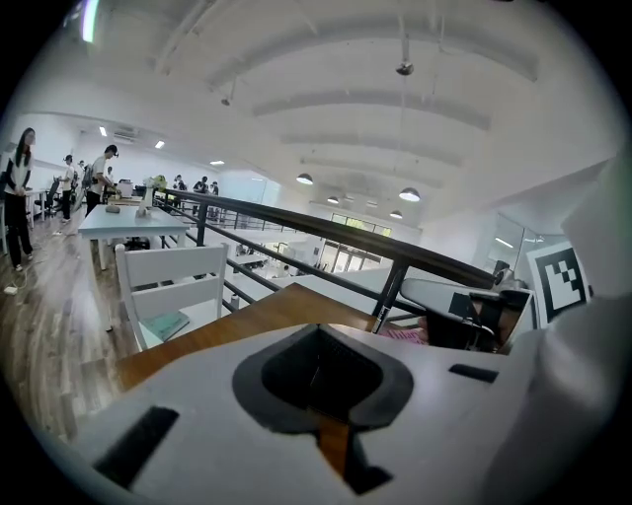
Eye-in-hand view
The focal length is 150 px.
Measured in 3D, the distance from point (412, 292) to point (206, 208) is 1365 millimeters.
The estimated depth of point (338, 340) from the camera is 82 millimeters.
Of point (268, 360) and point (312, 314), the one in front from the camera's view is point (268, 360).
